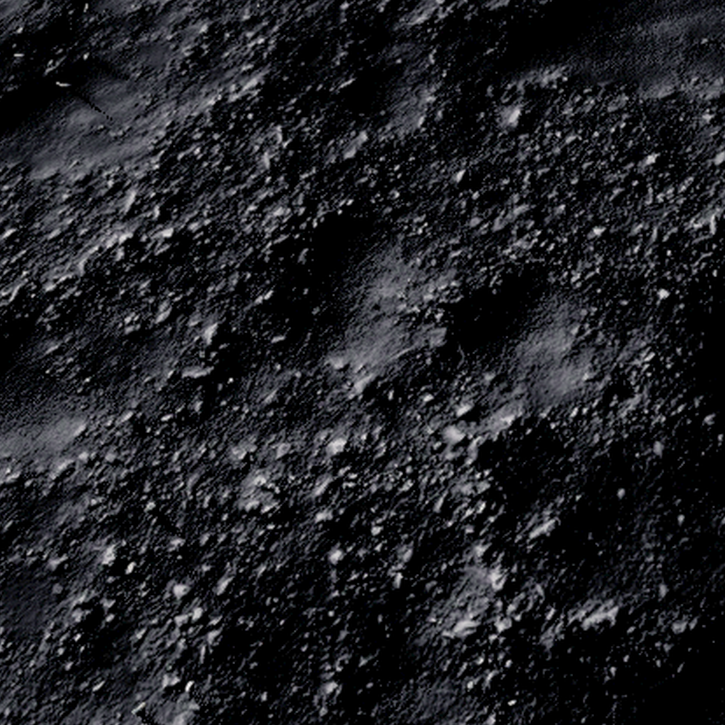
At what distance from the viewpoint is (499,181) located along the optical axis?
11.5 ft

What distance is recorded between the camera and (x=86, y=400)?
316cm

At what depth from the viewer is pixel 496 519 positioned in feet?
8.17

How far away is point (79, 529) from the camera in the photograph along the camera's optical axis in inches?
109

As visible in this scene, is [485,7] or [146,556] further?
[485,7]

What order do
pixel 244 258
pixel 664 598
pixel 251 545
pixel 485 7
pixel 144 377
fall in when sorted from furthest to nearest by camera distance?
pixel 485 7, pixel 244 258, pixel 144 377, pixel 251 545, pixel 664 598

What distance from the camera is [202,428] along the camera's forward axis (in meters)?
2.96

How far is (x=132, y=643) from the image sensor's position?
2.44 metres

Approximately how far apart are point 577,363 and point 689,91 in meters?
2.05

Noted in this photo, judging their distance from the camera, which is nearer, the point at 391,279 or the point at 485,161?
the point at 391,279

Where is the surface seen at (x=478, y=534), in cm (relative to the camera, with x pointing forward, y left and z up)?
(247, -53, -79)

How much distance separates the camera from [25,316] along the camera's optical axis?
11.7 ft

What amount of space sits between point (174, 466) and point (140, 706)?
111 centimetres

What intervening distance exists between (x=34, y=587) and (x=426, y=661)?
1.93m

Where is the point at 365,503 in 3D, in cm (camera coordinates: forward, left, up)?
(262, -1, -68)

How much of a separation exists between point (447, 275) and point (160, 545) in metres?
2.08

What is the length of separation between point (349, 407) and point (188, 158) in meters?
2.29

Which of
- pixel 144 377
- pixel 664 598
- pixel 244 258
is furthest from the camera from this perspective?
pixel 244 258

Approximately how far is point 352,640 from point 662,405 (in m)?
1.81

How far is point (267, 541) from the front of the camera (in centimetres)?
259

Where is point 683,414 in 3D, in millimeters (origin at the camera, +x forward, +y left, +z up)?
(2613, -1506, -254)

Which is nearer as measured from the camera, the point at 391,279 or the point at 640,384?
the point at 640,384

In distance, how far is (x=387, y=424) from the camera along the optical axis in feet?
9.22
